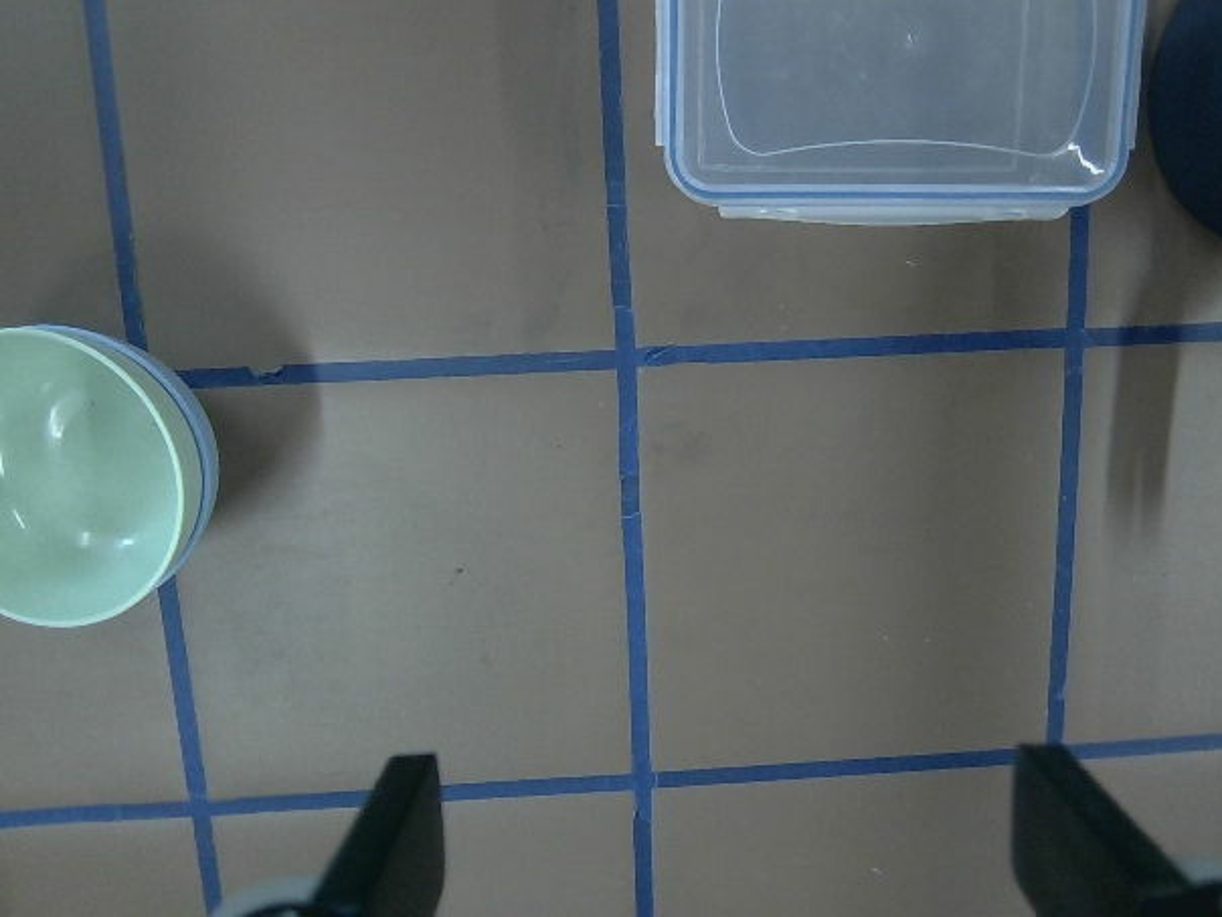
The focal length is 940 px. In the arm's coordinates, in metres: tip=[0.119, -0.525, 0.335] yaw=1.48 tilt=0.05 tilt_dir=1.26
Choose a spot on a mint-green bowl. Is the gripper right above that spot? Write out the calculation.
Mint-green bowl: pixel (102, 462)
Spot straight below the gripper: (644, 464)
Offset right in the picture ≈ -0.273 m
Offset up in the picture ≈ 0.011 m
Picture right, in the arm's axes = (cos(yaw), sin(yaw)) = (cos(1.48), sin(1.48)) = (0.091, 0.996)
Picture up, in the arm's axes = (-sin(yaw), cos(yaw)) = (-0.996, 0.091)
Move = offset right · picture right + offset up · picture up = -0.273 · (0.091, 0.996) + 0.011 · (-0.996, 0.091) = (-0.036, -0.271) m
Goal = tip + move = (0.119, -0.525) + (-0.036, -0.271) = (0.083, -0.796) m
Length of the move = √((-0.036)² + (-0.271)²) = 0.273 m
Lined up (within 0.02 m)? 0.273 ≥ 0.02, so no
